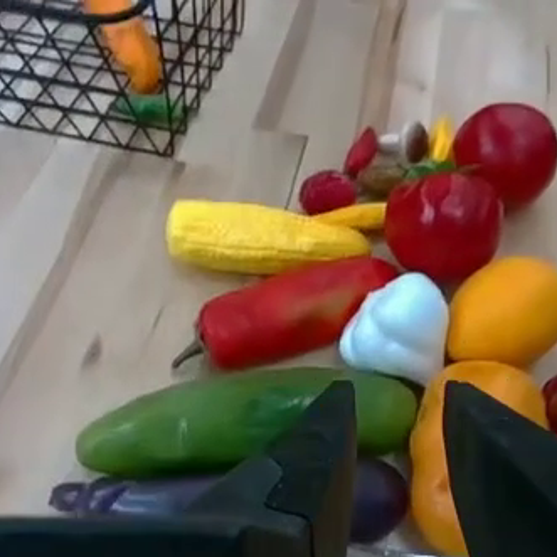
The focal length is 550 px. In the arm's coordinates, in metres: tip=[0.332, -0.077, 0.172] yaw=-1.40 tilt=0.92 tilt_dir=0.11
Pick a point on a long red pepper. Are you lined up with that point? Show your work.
Long red pepper: pixel (273, 320)
Spot straight below the gripper: (343, 550)
Offset right in the picture: about -0.040 m
Offset up in the picture: about 0.108 m
Picture right, in the arm's axes = (cos(yaw), sin(yaw)) = (cos(-1.40), sin(-1.40)) = (0.170, -0.985)
Picture up, in the arm's axes = (-sin(yaw), cos(yaw)) = (0.985, 0.170)
Move = offset right * picture right + offset up * picture up = -0.040 * (0.170, -0.985) + 0.108 * (0.985, 0.170) = (0.100, 0.058) m
New position = tip + move = (0.332, -0.077) + (0.100, 0.058) = (0.432, -0.019) m
Length of the move = sqrt(0.100^2 + 0.058^2) = 0.116 m
Lined up (within 0.02 m)? 0.116 >= 0.02, so no
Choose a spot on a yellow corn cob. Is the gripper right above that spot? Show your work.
Yellow corn cob: pixel (229, 236)
Spot straight below the gripper: (343, 550)
Offset right in the picture: about -0.069 m
Offset up in the picture: about 0.160 m
Picture right, in the arm's axes = (cos(yaw), sin(yaw)) = (cos(-1.40), sin(-1.40)) = (0.170, -0.985)
Picture up, in the arm's axes = (-sin(yaw), cos(yaw)) = (0.985, 0.170)
Move = offset right * picture right + offset up * picture up = -0.069 * (0.170, -0.985) + 0.160 * (0.985, 0.170) = (0.146, 0.095) m
New position = tip + move = (0.332, -0.077) + (0.146, 0.095) = (0.478, 0.018) m
Length of the move = sqrt(0.146^2 + 0.095^2) = 0.174 m
Lined up (within 0.02 m)? 0.174 >= 0.02, so no
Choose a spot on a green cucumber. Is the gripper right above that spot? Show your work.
Green cucumber: pixel (202, 423)
Spot straight below the gripper: (343, 550)
Offset right in the picture: about -0.068 m
Offset up in the picture: about 0.048 m
Picture right, in the arm's axes = (cos(yaw), sin(yaw)) = (cos(-1.40), sin(-1.40)) = (0.170, -0.985)
Picture up, in the arm's axes = (-sin(yaw), cos(yaw)) = (0.985, 0.170)
Move = offset right * picture right + offset up * picture up = -0.068 * (0.170, -0.985) + 0.048 * (0.985, 0.170) = (0.036, 0.075) m
New position = tip + move = (0.332, -0.077) + (0.036, 0.075) = (0.368, -0.002) m
Length of the move = sqrt(0.036^2 + 0.075^2) = 0.083 m
Lined up (within 0.02 m)? 0.083 >= 0.02, so no
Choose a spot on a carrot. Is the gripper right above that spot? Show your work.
Carrot: pixel (135, 49)
Spot straight below the gripper: (343, 550)
Offset right in the picture: about -0.162 m
Offset up in the picture: about 0.339 m
Picture right, in the arm's axes = (cos(yaw), sin(yaw)) = (cos(-1.40), sin(-1.40)) = (0.170, -0.985)
Picture up, in the arm's axes = (-sin(yaw), cos(yaw)) = (0.985, 0.170)
Move = offset right * picture right + offset up * picture up = -0.162 * (0.170, -0.985) + 0.339 * (0.985, 0.170) = (0.306, 0.217) m
New position = tip + move = (0.332, -0.077) + (0.306, 0.217) = (0.638, 0.140) m
Length of the move = sqrt(0.306^2 + 0.217^2) = 0.375 m
Lined up (within 0.02 m)? 0.375 >= 0.02, so no
